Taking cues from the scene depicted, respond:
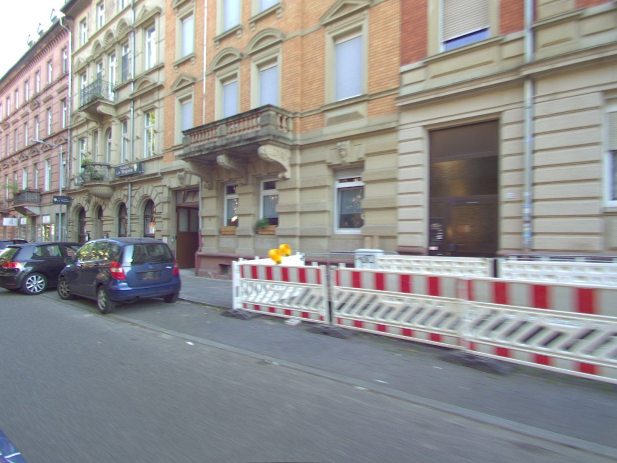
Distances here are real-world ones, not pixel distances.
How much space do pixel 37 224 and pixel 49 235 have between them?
4.56 ft

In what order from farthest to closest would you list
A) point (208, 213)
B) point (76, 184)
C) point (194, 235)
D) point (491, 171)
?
point (76, 184) > point (194, 235) > point (208, 213) > point (491, 171)

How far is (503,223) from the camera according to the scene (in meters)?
8.40

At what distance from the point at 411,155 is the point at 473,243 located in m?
2.46

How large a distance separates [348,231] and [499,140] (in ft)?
14.1

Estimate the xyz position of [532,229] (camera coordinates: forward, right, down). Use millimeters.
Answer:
(7859, 4407, -39)

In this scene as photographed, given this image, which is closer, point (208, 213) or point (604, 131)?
point (604, 131)

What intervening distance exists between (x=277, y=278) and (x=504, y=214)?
16.2 feet

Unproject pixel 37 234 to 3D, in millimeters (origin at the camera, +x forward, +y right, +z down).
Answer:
(26958, -19787, 230)

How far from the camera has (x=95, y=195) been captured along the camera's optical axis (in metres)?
19.2

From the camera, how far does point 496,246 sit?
335 inches

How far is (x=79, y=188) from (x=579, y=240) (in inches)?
904

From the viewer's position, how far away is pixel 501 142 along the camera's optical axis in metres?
8.34

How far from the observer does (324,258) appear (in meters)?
10.8

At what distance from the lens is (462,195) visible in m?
9.06

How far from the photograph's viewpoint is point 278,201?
496 inches

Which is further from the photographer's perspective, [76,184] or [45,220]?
[45,220]

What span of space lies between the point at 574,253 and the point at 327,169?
6065 mm

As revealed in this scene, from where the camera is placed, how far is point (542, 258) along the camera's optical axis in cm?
737

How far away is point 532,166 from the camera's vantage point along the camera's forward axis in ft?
25.8

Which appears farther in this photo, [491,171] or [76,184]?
[76,184]

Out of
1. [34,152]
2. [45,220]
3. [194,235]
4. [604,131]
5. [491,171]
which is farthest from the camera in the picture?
[34,152]

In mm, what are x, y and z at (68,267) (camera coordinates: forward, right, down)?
(9260, -5973, 872)
